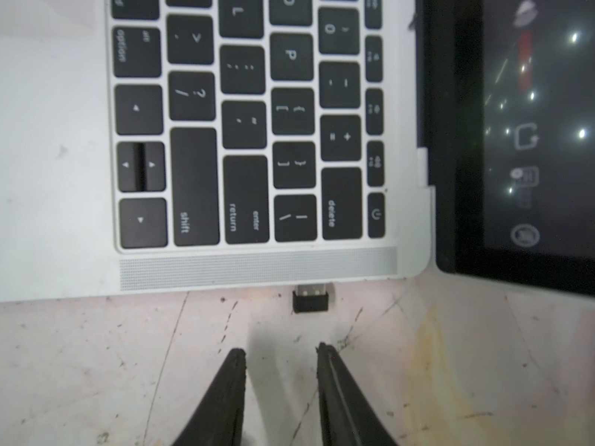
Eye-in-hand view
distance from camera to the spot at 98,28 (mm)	81
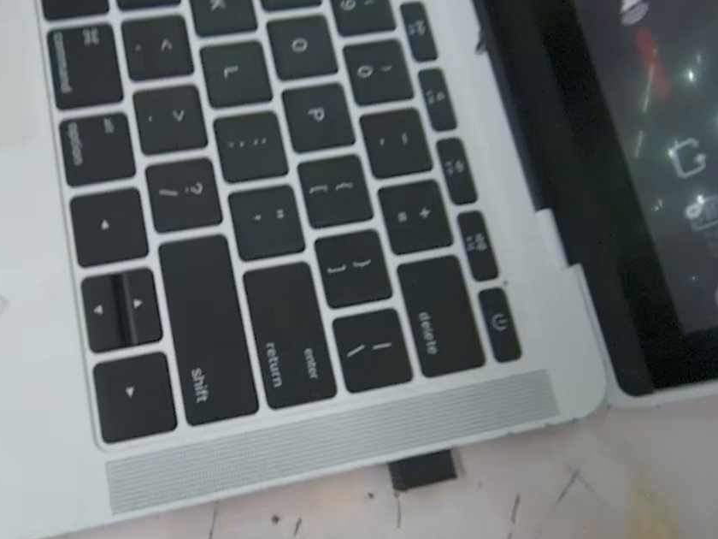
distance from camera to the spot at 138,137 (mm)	136
